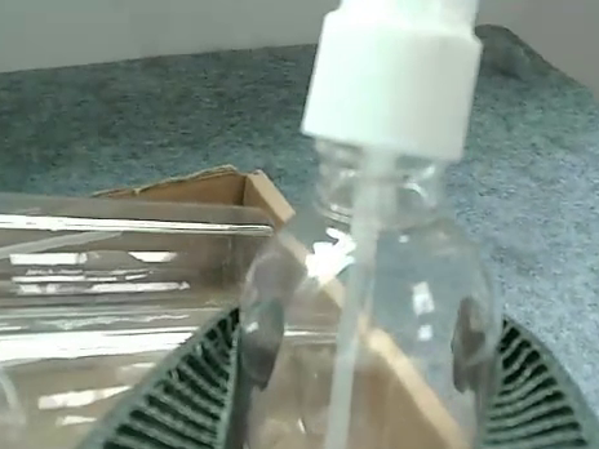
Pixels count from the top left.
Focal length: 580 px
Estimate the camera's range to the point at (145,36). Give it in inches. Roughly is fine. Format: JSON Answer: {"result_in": 13}
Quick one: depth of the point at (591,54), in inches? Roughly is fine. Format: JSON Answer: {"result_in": 21}
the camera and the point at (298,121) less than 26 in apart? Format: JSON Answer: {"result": true}
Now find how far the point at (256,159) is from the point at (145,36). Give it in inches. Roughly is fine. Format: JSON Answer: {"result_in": 5}
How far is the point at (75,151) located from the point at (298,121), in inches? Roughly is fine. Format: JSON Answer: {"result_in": 4}
